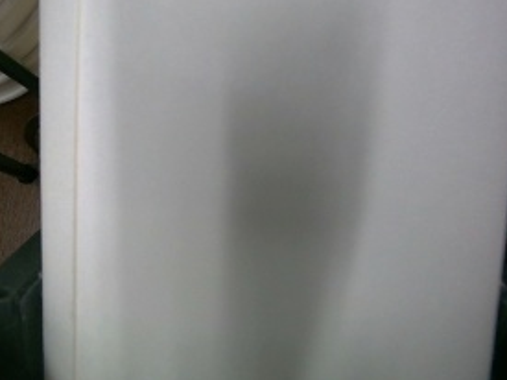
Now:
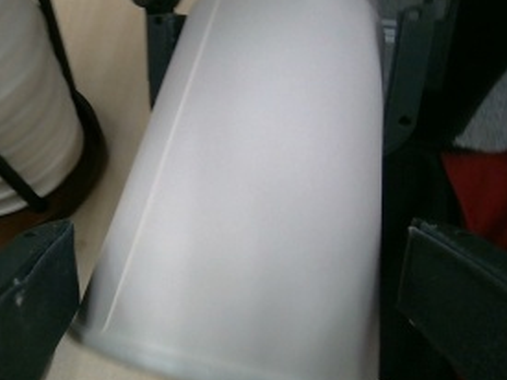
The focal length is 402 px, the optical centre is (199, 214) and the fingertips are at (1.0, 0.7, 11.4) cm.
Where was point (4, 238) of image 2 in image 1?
[11, 129]
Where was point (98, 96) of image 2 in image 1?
out of view
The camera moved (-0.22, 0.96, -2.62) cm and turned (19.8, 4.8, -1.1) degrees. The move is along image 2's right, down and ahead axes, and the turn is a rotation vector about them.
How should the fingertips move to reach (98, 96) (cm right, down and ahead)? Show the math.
Match in image 1: out of view, so can't triangulate
Estimated depth ≈ 25.1 cm
Right of the camera = (x - centre x) · depth / focal length = (98 - 199) · 25.1 / 402 = -6.3 cm
Down from the camera = (y - centre y) · depth / focal length = (96 - 214) · 25.1 / 402 = -7.4 cm
From the fingertips = (right, down, depth) - fingertips = (-6.3, -7.4, 25.1) - (1.0, 0.7, 11.4) = (-7.3, -8.1, 13.7) cm
Is that point where the fingertips would close? no
